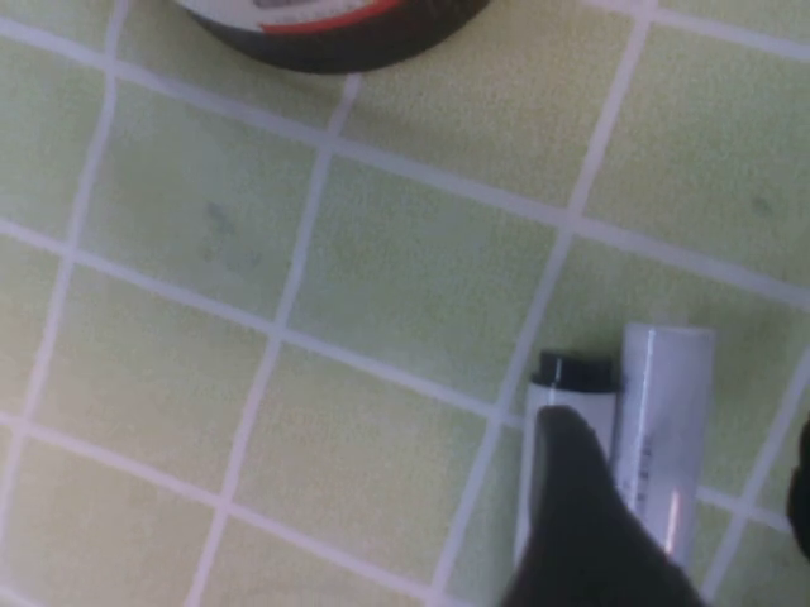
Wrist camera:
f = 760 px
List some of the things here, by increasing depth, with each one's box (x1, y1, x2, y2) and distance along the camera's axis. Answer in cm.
- dark bottle: [177, 0, 489, 73], 12.7 cm
- white tube: [614, 324, 715, 565], 13.9 cm

